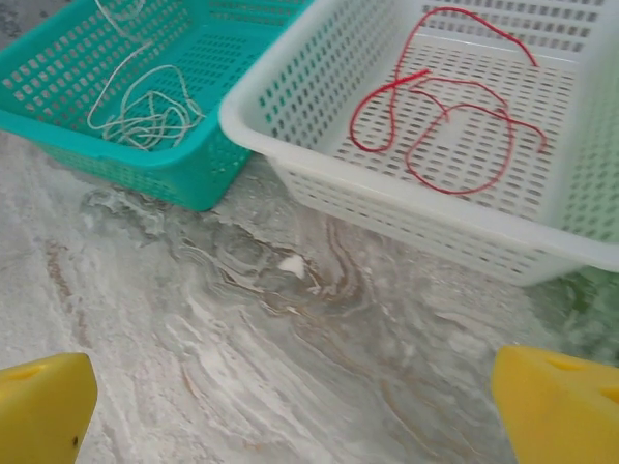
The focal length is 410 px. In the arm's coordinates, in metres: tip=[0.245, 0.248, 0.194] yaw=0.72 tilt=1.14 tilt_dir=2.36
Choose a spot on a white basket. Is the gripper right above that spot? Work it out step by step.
White basket: at (353, 184)
Spot straight below the gripper: below the image
Offset right in the image ~ 0.025 m
Offset up in the image ~ 0.119 m
Image right, in the arm's axes = (cos(yaw), sin(yaw)) = (cos(0.72), sin(0.72)) = (0.752, 0.659)
Image up, in the arm's axes = (-sin(yaw), cos(yaw)) = (-0.659, 0.752)
Move = offset right * image right + offset up * image up = 0.025 * (0.752, 0.659) + 0.119 * (-0.659, 0.752) = (-0.060, 0.106) m
New position = tip + move = (0.245, 0.248) + (-0.060, 0.106) = (0.185, 0.354) m
Length of the move = sqrt((-0.060)**2 + 0.106**2) = 0.122 m
Lined up (within 0.02 m)? 0.122 >= 0.02, so no
